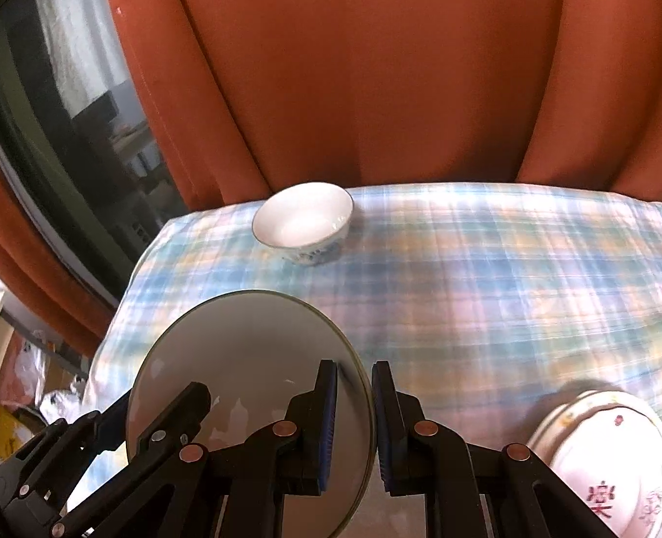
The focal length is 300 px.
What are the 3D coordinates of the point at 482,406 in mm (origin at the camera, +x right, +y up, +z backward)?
(142, -127, -236)

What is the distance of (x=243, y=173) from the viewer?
464 mm

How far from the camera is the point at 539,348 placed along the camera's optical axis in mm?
256

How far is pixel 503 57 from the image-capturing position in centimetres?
27.5

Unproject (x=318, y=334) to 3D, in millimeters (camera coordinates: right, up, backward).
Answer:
(-5, -27, -122)

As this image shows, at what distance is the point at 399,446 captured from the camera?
6.7 centimetres

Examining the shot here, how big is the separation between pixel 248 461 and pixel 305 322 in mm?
70

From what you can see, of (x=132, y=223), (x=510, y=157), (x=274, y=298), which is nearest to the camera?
(x=274, y=298)

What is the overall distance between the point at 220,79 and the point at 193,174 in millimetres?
215

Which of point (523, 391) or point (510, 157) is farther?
point (510, 157)

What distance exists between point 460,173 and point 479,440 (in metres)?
0.396

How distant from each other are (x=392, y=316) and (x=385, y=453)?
258 millimetres

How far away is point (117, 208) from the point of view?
1.184 meters

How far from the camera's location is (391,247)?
1.268 ft

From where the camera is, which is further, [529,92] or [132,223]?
[132,223]

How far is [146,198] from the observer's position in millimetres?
1363

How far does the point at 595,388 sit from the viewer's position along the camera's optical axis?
20.6cm

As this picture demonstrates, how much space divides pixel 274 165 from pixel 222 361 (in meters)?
0.382

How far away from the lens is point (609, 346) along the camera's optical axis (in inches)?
9.03

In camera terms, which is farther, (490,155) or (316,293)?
(490,155)

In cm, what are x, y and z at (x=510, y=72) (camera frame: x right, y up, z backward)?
(23.3, 27.5, -29.1)

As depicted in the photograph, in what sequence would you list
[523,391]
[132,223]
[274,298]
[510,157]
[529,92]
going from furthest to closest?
[132,223] > [510,157] > [529,92] > [523,391] > [274,298]

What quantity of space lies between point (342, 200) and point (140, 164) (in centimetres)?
249.5
